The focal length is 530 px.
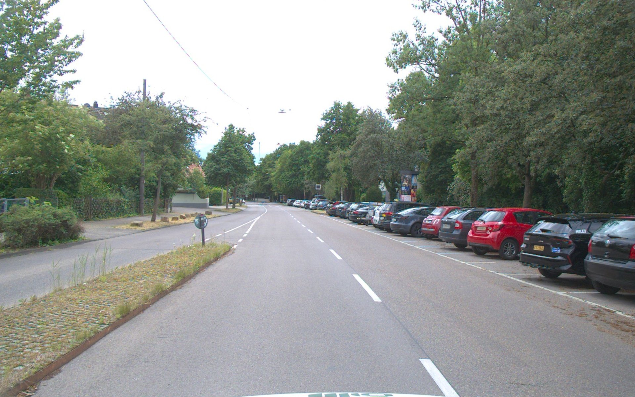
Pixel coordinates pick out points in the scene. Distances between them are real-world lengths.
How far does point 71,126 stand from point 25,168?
8.25ft

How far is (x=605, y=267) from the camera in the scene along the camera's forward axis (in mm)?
9341

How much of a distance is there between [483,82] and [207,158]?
53.1m

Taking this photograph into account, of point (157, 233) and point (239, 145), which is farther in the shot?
point (239, 145)

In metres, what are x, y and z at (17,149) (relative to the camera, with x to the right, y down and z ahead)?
(-12.43, -1.76, 21.72)

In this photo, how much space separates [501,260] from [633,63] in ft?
19.9

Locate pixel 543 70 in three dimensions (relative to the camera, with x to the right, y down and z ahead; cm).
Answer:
(749, -401, 1810)

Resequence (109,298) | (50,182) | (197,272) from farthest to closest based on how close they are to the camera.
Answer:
(50,182)
(197,272)
(109,298)

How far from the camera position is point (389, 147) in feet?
157

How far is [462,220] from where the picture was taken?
18.5 meters

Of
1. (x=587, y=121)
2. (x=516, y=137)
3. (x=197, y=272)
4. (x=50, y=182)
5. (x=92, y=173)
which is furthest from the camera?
(x=92, y=173)

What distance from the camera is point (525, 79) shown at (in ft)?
64.5

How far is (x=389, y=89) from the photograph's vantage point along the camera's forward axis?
29.2 m

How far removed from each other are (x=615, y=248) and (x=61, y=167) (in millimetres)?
21244

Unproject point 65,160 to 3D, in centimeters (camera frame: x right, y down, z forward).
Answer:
(-1096, -142, 2277)

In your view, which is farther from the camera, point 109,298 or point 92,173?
point 92,173

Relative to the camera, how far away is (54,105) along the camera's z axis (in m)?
22.6

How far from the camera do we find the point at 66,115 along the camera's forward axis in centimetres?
2315

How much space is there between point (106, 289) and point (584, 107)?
10698mm

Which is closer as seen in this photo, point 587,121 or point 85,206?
point 587,121

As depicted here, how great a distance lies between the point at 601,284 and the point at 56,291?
9394 millimetres

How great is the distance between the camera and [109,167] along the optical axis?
116ft

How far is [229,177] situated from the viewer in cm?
6423
